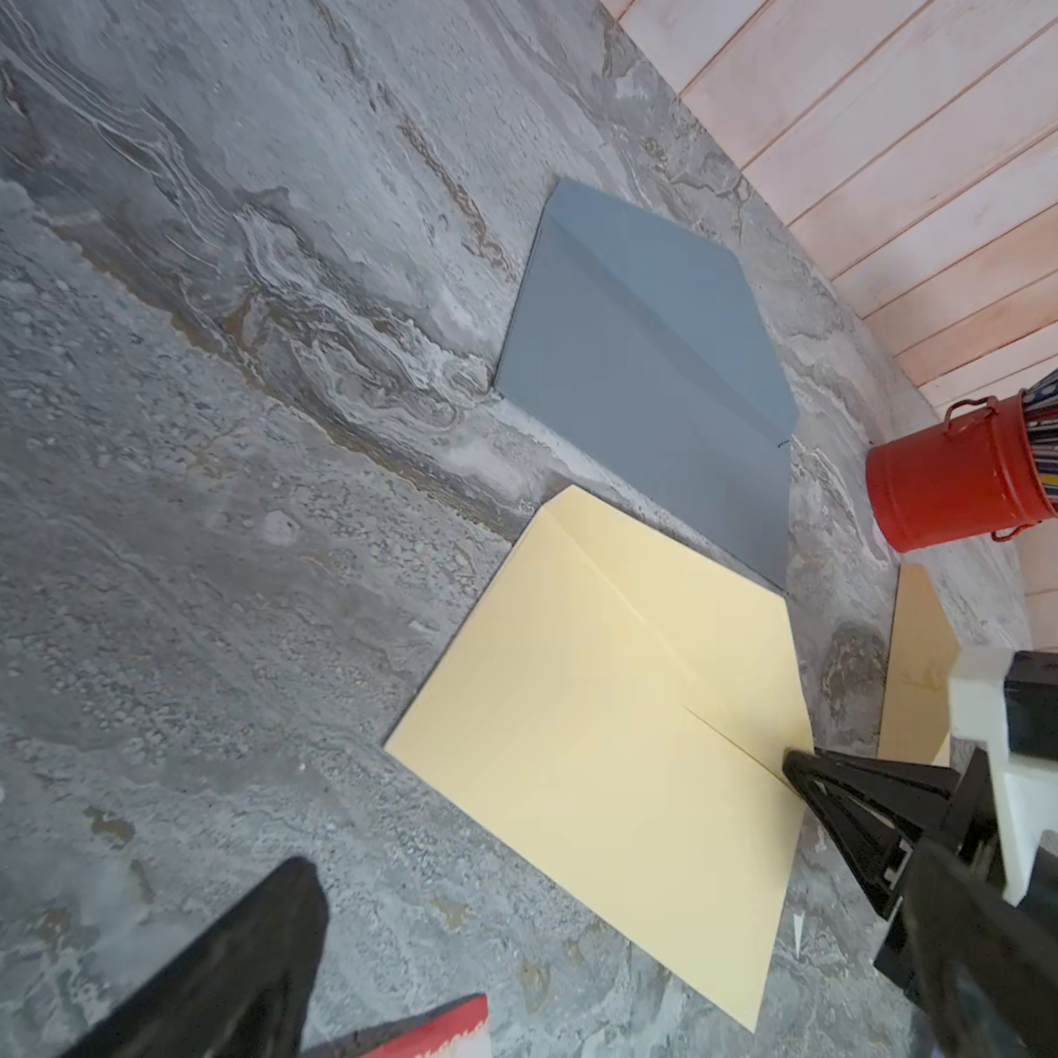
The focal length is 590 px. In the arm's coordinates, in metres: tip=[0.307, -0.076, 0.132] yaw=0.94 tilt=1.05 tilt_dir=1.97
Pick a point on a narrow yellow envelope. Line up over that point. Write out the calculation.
Narrow yellow envelope: at (605, 721)
Spot straight below the gripper: (352, 835)
Offset right in the picture: about 0.097 m
Offset up in the picture: about 0.036 m
Picture right, in the arm's axes = (cos(yaw), sin(yaw)) = (cos(0.94), sin(0.94)) = (0.590, 0.808)
Picture up, in the arm's axes = (-sin(yaw), cos(yaw)) = (-0.808, 0.590)
Move = offset right * picture right + offset up * picture up = 0.097 * (0.590, 0.808) + 0.036 * (-0.808, 0.590) = (0.028, 0.100) m
Goal = tip + move = (0.307, -0.076) + (0.028, 0.100) = (0.335, 0.024) m
Length of the move = sqrt(0.028^2 + 0.100^2) = 0.104 m
Lined up already (within 0.02 m)? 0.104 >= 0.02, so no
